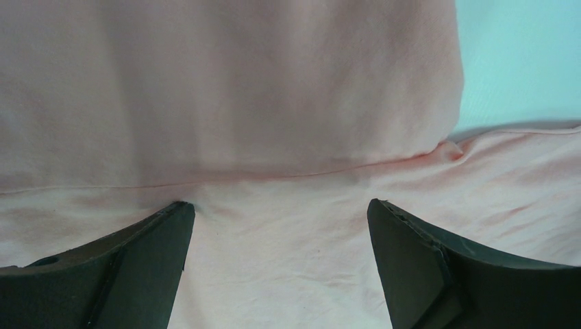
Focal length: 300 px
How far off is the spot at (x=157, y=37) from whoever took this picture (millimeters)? Maybe 105mm.
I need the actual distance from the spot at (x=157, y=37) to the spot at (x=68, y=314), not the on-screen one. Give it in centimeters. It's about 8.8cm.
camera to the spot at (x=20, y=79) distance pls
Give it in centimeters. It's roughly 10.1cm from the lens.
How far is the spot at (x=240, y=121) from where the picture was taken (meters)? About 0.131m.
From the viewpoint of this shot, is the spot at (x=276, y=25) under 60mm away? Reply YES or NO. NO
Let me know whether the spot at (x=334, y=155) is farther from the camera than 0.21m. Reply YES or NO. NO
